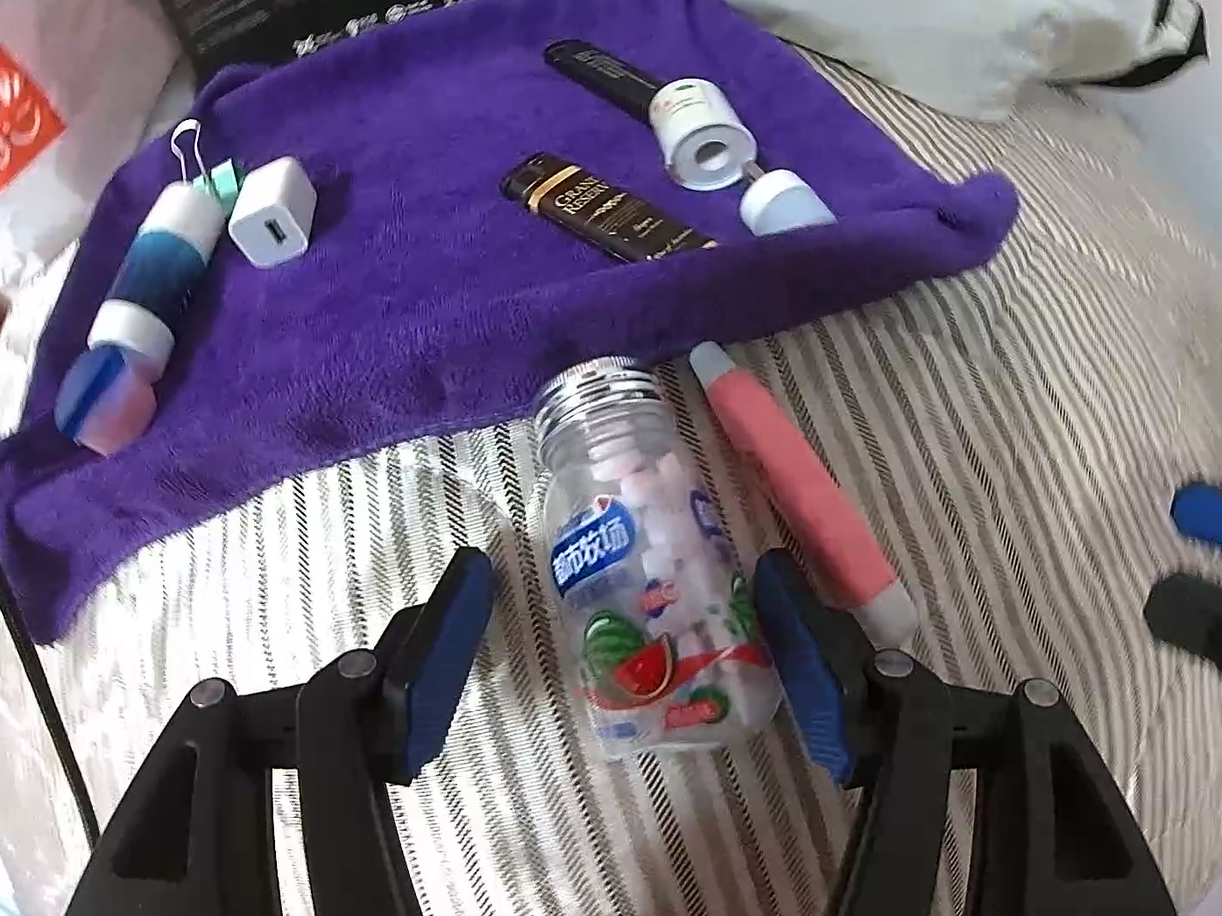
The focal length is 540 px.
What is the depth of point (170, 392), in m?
0.145
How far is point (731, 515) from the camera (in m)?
0.128
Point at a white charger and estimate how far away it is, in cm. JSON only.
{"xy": [271, 222], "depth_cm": 15.1}
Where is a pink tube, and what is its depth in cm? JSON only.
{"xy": [850, 562], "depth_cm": 10.8}
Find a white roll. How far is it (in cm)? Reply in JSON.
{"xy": [704, 143], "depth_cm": 15.3}
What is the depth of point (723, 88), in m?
0.195
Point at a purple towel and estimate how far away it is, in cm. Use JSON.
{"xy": [441, 84], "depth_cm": 20.9}
